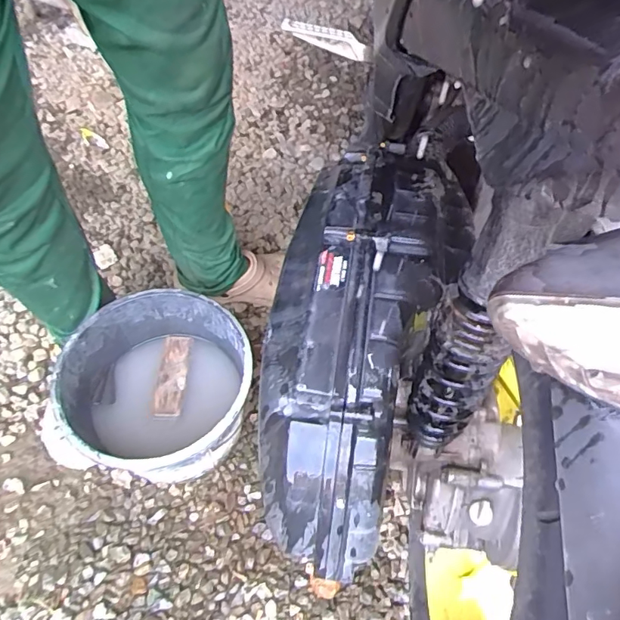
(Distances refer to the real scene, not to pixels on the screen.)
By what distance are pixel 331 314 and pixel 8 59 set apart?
1.356 ft

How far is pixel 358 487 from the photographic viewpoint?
37.1cm

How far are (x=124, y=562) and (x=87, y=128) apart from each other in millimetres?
1035

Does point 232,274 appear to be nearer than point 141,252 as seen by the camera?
Yes

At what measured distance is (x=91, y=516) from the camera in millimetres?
829

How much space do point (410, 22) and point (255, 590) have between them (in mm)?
768

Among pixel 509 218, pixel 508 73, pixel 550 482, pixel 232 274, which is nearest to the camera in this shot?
pixel 508 73

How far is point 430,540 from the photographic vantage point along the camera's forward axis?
526 millimetres

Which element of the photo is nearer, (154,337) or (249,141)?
(154,337)

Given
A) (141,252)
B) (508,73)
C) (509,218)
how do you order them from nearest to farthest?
(508,73) < (509,218) < (141,252)

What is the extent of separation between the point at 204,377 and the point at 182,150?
1.147 ft

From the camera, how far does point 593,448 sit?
192 millimetres

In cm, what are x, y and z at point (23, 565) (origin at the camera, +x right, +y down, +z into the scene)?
(-44.8, 39.9, 79.8)

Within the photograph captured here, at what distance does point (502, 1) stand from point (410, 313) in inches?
8.58

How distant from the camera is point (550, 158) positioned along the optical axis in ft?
0.727

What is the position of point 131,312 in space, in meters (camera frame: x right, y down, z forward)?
(-0.272, 0.004, 0.778)

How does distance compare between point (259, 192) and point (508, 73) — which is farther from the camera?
point (259, 192)

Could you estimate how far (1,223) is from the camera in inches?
22.43

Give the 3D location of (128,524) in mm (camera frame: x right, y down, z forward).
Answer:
(-290, 343, 819)

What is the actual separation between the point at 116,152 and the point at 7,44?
0.804 m

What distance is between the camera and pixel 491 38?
0.791 feet

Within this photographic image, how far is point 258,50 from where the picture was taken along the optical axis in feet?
5.024

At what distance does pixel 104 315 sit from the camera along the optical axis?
0.750 metres
